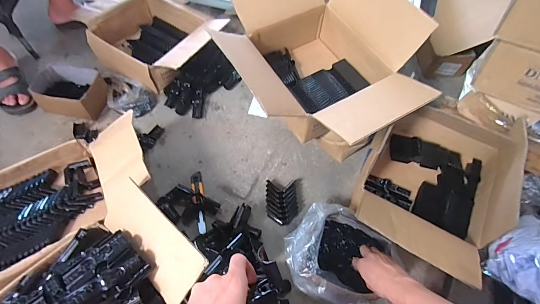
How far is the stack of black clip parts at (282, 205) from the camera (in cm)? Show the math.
Opposite edges: (280, 184), (280, 225)
True size ≈ 11.6 cm
Apparent size = 225 - 184 = 41 px
Focal length ≈ 310 px
Distance = focal length × true size / apparent size = 310 × 11.6 / 41 = 87.7 cm
